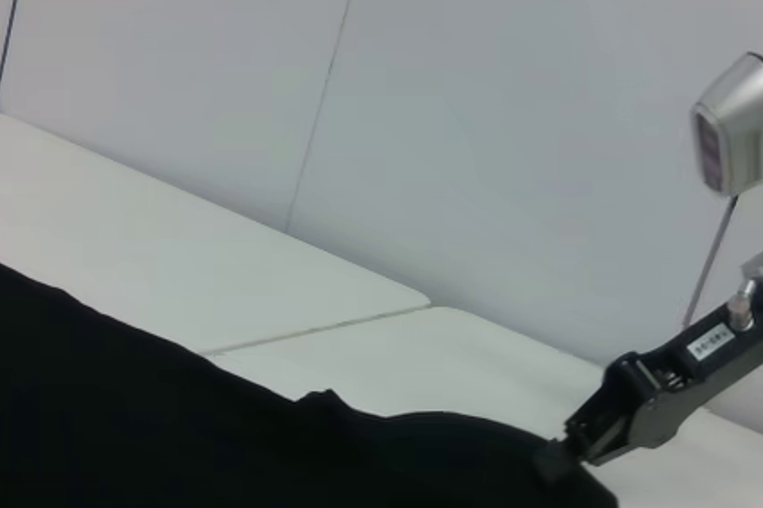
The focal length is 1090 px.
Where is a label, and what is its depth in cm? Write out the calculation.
Pixel: (717, 338)
Endpoints: (693, 354), (729, 328)
Size in pixels = √((729 − 693)² + (354 − 328)²) = 44 px
Physical size ≈ 2.2 cm
Distance from the camera = focal length × physical size / size in pixels = 1090 × 2.2 / 44 = 54.5 cm
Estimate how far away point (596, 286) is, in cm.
90.4
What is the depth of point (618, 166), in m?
0.884
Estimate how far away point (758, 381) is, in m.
0.848
